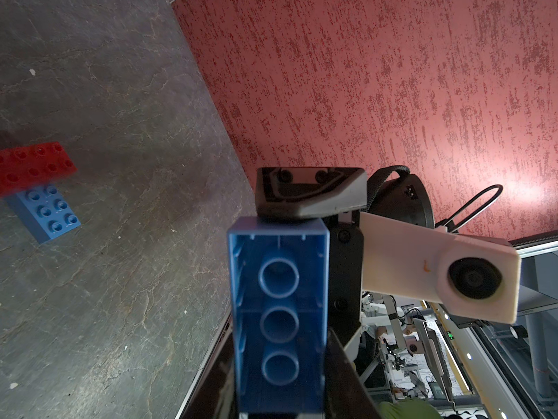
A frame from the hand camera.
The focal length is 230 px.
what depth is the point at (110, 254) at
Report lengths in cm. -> 29.4 centimetres
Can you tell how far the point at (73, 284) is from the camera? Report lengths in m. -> 0.251 metres
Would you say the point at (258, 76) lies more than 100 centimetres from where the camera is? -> No
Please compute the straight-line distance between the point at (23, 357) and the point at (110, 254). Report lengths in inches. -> 4.4 inches
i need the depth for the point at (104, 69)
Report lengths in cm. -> 36.5 centimetres
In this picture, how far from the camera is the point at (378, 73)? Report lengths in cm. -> 63.6 centimetres
